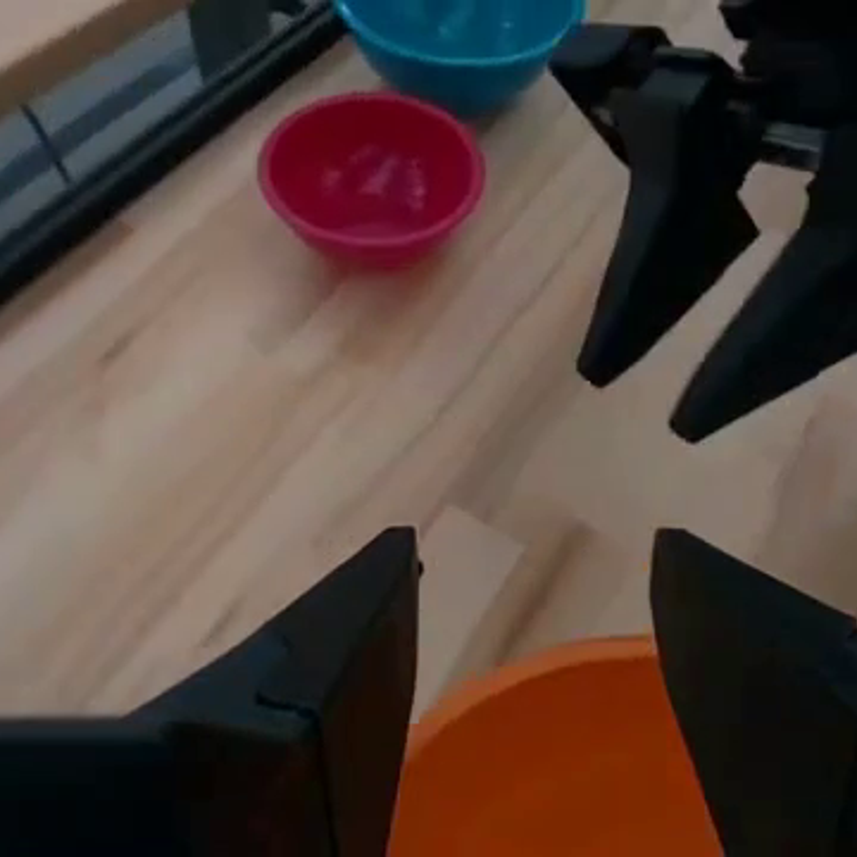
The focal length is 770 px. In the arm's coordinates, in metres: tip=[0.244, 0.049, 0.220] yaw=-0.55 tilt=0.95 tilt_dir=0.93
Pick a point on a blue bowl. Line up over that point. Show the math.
Blue bowl: at (446, 72)
Going straight down, the gripper lands at: (458, 783)
Gap right in the picture ≈ -0.013 m
Gap up in the picture ≈ 0.371 m
Picture right, in the arm's axes = (cos(yaw), sin(yaw)) = (cos(-0.55), sin(-0.55)) = (0.853, -0.523)
Picture up, in the arm's axes = (-sin(yaw), cos(yaw)) = (0.523, 0.853)
Move = gap right × picture right + gap up × picture up = -0.013 × (0.853, -0.523) + 0.371 × (0.523, 0.853) = (0.183, 0.323) m
Goal = tip + move = (0.244, 0.049) + (0.183, 0.323) = (0.427, 0.372) m
Distance to move = √(0.183² + 0.323²) = 0.371 m
Already lined up (within 0.02 m)? 0.371 ≥ 0.02, so no
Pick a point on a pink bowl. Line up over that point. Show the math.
Pink bowl: at (372, 167)
Going straight down, the gripper lands at: (458, 783)
Gap right in the picture ≈ -0.052 m
Gap up in the picture ≈ 0.332 m
Picture right, in the arm's axes = (cos(yaw), sin(yaw)) = (cos(-0.55), sin(-0.55)) = (0.853, -0.523)
Picture up, in the arm's axes = (-sin(yaw), cos(yaw)) = (0.523, 0.853)
Move = gap right × picture right + gap up × picture up = -0.052 × (0.853, -0.523) + 0.332 × (0.523, 0.853) = (0.129, 0.310) m
Goal = tip + move = (0.244, 0.049) + (0.129, 0.310) = (0.373, 0.359) m
Distance to move = √(0.129² + 0.310²) = 0.336 m
Already lined up (within 0.02 m)? 0.336 ≥ 0.02, so no
